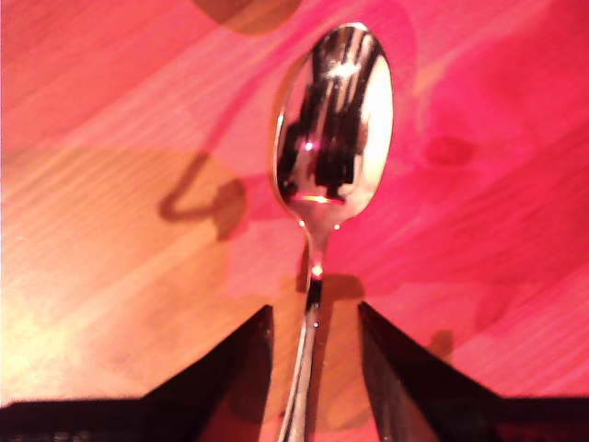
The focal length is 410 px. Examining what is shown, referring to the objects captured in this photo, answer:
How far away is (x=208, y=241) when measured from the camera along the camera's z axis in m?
0.151

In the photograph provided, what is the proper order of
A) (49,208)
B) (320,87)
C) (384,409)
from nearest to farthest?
(384,409) → (320,87) → (49,208)

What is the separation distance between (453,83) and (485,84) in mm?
12

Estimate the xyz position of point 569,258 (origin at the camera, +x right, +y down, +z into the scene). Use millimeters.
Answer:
(102, 11, 161)

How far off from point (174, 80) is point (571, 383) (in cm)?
19.3

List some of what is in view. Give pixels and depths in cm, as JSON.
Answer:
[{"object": "metallic spoon", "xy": [336, 121], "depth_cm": 12.7}]

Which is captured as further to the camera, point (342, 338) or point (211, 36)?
point (342, 338)

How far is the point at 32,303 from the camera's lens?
5.95 inches

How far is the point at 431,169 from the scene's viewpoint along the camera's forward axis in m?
0.151

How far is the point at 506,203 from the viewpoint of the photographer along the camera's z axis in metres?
0.155

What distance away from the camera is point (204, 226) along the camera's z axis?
0.490ft

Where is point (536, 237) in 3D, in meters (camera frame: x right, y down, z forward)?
(0.087, 0.003, 0.158)

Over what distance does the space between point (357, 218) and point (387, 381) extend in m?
0.067

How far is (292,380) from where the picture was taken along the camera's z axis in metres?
0.163

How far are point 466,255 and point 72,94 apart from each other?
5.89 inches

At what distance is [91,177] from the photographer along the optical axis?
0.144 metres

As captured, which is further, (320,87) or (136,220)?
(136,220)

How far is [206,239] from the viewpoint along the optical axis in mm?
150
